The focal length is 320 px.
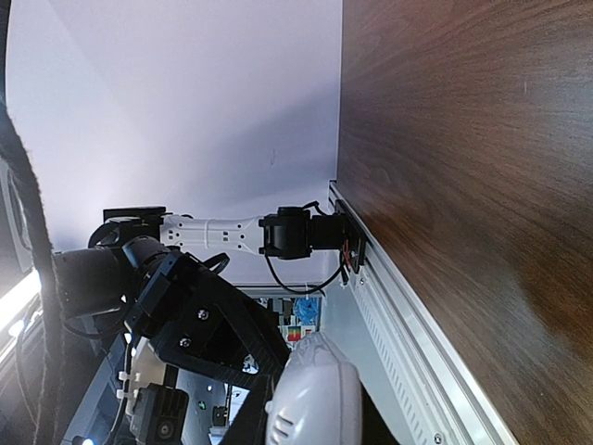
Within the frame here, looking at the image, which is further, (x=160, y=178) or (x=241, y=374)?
(x=160, y=178)

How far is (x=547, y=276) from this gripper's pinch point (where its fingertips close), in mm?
135

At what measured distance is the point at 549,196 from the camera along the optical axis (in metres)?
0.128

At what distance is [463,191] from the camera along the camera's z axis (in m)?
0.213

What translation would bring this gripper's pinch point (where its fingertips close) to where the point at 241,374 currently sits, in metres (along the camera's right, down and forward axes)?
(-0.034, 0.029, 0.064)

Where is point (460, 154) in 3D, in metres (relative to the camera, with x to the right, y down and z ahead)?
(0.121, -0.050, 0.216)

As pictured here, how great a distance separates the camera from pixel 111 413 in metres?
3.053

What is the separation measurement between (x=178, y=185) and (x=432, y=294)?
0.638 metres

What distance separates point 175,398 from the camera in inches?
7.29

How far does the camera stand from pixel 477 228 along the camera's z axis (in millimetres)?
196

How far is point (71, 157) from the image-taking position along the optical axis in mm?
674

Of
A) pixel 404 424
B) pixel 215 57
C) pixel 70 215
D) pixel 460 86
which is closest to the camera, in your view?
pixel 460 86

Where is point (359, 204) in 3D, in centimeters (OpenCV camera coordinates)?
(9.5, -2.6, 50.2)

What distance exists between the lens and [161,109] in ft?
2.136

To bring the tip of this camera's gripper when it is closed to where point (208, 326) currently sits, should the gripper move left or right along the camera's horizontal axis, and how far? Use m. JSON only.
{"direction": "left", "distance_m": 0.058}

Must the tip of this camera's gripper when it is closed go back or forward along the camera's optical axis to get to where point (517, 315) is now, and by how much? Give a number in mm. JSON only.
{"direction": "forward", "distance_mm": 57}

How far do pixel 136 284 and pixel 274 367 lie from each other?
14.0 cm

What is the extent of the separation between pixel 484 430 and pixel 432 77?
287 millimetres

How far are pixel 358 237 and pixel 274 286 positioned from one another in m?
0.401

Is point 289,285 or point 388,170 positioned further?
point 289,285

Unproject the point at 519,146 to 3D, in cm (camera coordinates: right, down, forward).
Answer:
(12.7, -4.3, 14.9)

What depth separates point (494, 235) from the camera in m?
0.177

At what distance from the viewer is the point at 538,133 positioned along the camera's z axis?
0.132 m

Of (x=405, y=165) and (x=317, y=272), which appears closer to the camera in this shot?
(x=405, y=165)

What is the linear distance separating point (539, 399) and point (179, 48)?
2.612 feet

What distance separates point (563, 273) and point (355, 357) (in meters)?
0.441

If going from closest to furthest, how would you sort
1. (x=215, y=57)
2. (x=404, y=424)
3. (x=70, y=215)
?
(x=404, y=424), (x=215, y=57), (x=70, y=215)
